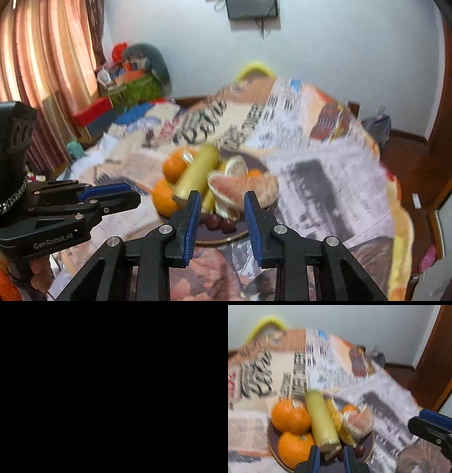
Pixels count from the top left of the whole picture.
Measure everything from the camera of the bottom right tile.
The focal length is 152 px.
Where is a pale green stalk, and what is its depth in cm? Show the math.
Pixel: (321, 422)
Opposite edges: (311, 424), (330, 417)
Span in the image = sqrt((330 - 311)^2 + (424 - 417)^2) = 20 px
Real span ≈ 2.9 cm
Distance = focal length * real span / span in the image = 152 * 2.9 / 20 = 22.0 cm
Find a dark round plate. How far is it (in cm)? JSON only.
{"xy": [330, 470], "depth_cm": 22.5}
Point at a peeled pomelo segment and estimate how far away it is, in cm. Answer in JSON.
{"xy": [357, 422], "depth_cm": 23.6}
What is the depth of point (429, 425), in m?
0.12
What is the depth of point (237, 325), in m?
1.02
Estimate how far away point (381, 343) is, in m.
1.74
